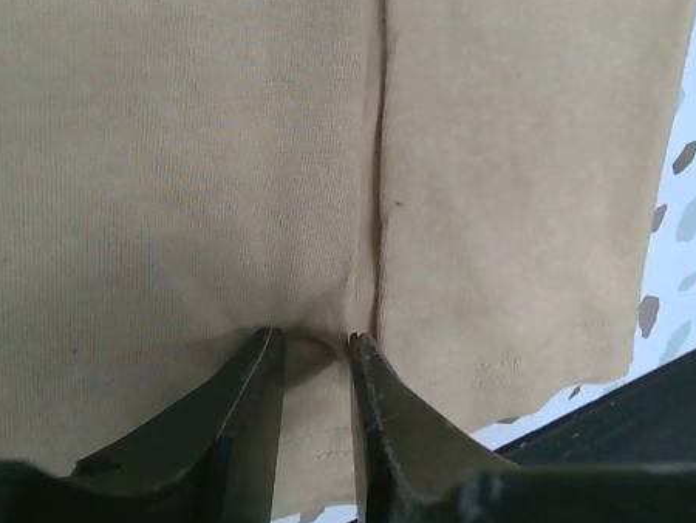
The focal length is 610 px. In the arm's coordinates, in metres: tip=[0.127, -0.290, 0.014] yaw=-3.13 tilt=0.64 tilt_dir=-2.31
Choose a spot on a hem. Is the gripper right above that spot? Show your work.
Hem: pixel (310, 338)
Spot straight below the gripper: (306, 336)
Offset right in the image ≈ 0.001 m
Offset up in the image ≈ -0.001 m
Image right, in the arm's axes = (cos(yaw), sin(yaw)) = (cos(-3.13), sin(-3.13)) = (-1.000, -0.012)
Image up, in the arm's axes = (-sin(yaw), cos(yaw)) = (0.012, -1.000)
Move = offset right × image right + offset up × image up = 0.001 × (-1.000, -0.012) + (-0.001) × (0.012, -1.000) = (-0.001, 0.001) m
Target = tip + move = (0.127, -0.290) + (-0.001, 0.001) = (0.126, -0.289) m
Length of the move = √((-0.001)² + 0.001²) = 0.001 m
Lined up (within 0.02 m)? 0.001 < 0.02, so yes
